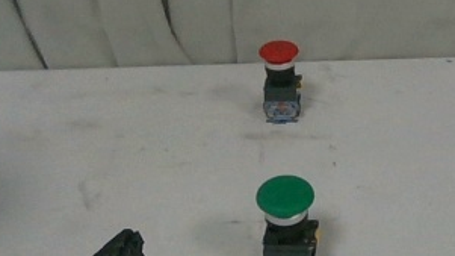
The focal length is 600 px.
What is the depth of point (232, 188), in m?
0.53
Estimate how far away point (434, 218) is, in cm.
48.6
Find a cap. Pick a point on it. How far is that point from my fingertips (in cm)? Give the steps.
Where the fingertips would meet: pixel (364, 232), depth: about 10.0 cm
Cap: pixel (283, 196), depth: about 39.6 cm
Ahead = object depth - fingertip depth = 39.6 - 10.0 = 29.6 cm
Right of the fingertips: about -3.0 cm
Down from the fingertips: about 4.3 cm
Distance = sqrt(ahead^2 + right^2 + down^2) = sqrt(29.6^2 + (-3.0)^2 + 4.3^2) = 30.1 cm
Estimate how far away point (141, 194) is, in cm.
52.1
